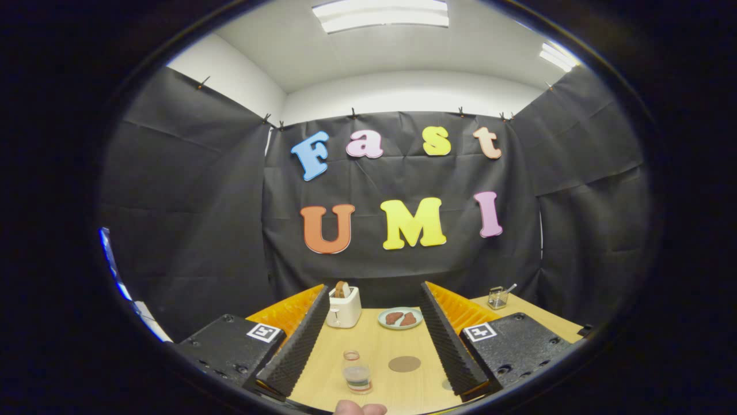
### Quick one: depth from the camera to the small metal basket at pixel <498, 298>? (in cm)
I'd say 62.5 cm.

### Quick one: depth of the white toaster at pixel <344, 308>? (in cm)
I'd say 62.4 cm.

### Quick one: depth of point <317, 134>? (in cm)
I'd say 115.6 cm.

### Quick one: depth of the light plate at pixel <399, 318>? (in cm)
I'd say 69.6 cm.

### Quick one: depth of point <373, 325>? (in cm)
I'd say 65.4 cm.

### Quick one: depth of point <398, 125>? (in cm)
I'd say 112.3 cm.

